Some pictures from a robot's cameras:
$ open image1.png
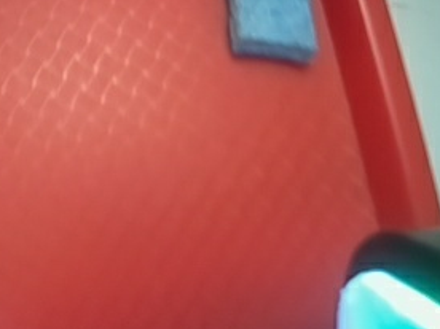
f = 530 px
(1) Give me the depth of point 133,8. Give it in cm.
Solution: 19.4
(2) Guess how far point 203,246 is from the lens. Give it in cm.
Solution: 19.6
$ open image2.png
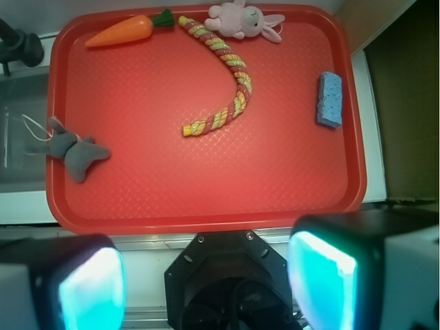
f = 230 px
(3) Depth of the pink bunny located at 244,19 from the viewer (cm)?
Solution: 28.1
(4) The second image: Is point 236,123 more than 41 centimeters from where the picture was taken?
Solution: no
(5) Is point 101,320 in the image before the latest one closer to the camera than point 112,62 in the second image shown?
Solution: yes
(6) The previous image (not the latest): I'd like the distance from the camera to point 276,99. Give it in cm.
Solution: 20.2
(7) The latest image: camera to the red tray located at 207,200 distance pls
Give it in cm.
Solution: 29.1
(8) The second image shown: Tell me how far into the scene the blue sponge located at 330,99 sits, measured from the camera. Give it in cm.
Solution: 29.3
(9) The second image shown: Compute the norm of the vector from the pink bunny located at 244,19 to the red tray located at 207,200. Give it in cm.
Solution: 23.7
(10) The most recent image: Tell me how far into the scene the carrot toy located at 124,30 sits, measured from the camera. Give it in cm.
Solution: 28.8
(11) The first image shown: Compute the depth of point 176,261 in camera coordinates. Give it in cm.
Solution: 19.5
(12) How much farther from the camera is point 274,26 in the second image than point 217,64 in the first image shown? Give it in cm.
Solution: 11.2
